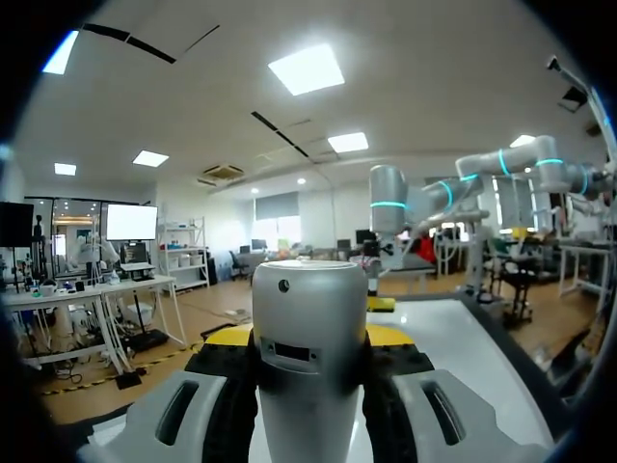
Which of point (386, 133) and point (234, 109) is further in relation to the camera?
point (386, 133)

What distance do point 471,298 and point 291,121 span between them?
9.147ft

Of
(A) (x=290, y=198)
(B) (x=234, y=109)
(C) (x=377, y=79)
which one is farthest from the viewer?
(A) (x=290, y=198)

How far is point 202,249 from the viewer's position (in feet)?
14.927

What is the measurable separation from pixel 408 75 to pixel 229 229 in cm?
578.5

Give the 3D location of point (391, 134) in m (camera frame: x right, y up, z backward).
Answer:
(1.282, 1.700, -2.851)

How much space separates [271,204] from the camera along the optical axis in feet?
19.920

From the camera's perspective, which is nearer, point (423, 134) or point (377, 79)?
point (377, 79)

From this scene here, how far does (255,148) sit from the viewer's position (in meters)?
3.157

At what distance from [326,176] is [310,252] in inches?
73.22

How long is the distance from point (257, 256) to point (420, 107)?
526.0cm

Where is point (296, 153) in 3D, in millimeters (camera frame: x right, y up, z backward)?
(-318, 1602, -3619)

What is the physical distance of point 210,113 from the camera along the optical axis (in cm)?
195.0

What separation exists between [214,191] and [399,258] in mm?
5579

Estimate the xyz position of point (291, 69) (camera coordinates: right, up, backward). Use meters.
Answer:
(-0.202, 1.572, -1.414)

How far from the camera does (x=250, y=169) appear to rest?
411.0cm

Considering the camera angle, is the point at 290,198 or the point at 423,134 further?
the point at 290,198

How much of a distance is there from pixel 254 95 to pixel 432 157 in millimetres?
3486

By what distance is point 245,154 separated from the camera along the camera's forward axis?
3374mm

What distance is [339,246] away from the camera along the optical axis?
510.6 centimetres

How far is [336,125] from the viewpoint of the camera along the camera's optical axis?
2.651 m

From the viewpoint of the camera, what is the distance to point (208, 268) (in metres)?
4.770

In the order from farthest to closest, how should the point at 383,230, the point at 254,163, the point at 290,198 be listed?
1. the point at 290,198
2. the point at 254,163
3. the point at 383,230
